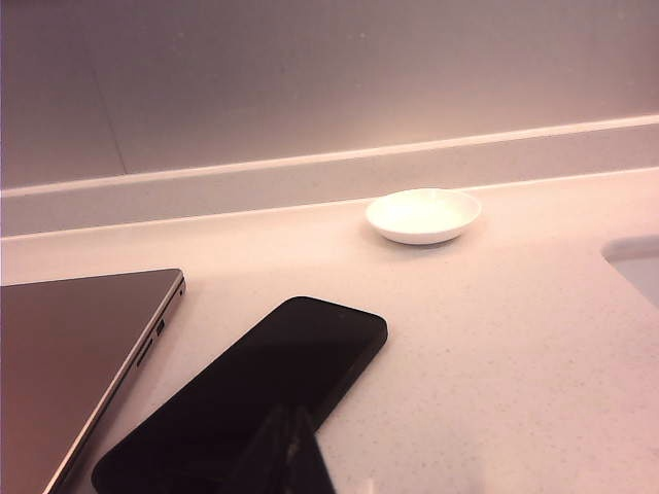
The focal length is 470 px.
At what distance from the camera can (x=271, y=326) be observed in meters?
0.304

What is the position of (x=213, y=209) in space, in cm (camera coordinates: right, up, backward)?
(-13.7, 4.1, -52.6)

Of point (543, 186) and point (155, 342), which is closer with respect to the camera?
point (155, 342)

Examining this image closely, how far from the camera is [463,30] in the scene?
1.506ft

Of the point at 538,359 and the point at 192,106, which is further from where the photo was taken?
the point at 192,106

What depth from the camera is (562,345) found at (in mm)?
273

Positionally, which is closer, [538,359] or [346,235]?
[538,359]

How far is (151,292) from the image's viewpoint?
340mm

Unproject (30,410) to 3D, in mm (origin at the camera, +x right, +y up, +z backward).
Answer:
(-158, -85, -242)

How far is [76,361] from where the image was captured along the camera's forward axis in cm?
27.5

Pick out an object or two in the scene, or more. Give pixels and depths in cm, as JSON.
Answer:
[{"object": "laptop", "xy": [72, 350], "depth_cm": 28.6}, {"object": "phone", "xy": [257, 396], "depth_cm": 24.9}, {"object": "small white dish", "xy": [423, 215], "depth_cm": 44.6}]

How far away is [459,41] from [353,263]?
0.252 metres

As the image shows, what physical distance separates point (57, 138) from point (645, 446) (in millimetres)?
568

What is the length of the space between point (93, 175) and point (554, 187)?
0.500 m

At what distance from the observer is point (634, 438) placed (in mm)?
212

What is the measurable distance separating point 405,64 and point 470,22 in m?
0.071

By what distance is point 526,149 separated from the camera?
0.493m

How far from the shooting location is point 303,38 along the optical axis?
1.515ft
